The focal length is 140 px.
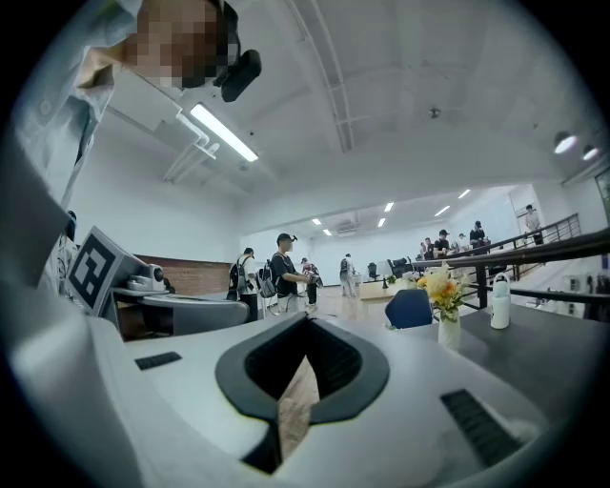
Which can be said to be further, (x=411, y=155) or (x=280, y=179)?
(x=280, y=179)

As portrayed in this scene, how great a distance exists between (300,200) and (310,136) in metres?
1.247

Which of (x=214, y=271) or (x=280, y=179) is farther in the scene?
(x=280, y=179)

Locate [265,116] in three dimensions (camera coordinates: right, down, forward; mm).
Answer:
(-631, -1937, 1796)

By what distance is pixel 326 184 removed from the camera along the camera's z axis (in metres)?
2.720

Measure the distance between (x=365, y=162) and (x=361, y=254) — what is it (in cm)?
393.4

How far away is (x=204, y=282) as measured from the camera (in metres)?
2.426

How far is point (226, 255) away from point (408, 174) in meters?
4.036

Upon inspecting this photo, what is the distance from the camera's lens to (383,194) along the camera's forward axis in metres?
2.362

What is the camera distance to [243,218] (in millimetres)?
3332

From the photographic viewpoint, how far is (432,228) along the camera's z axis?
4.749 meters

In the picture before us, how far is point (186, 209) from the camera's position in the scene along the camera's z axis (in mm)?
2197

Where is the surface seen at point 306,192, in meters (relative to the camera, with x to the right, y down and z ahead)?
(0.013, -0.988, 2.848)

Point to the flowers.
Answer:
[440, 285]

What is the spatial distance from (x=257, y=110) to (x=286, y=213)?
1.927 metres

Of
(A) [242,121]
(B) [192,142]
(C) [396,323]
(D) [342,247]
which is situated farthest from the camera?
(D) [342,247]

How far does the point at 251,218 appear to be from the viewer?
10.660ft

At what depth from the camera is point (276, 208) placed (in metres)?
3.044
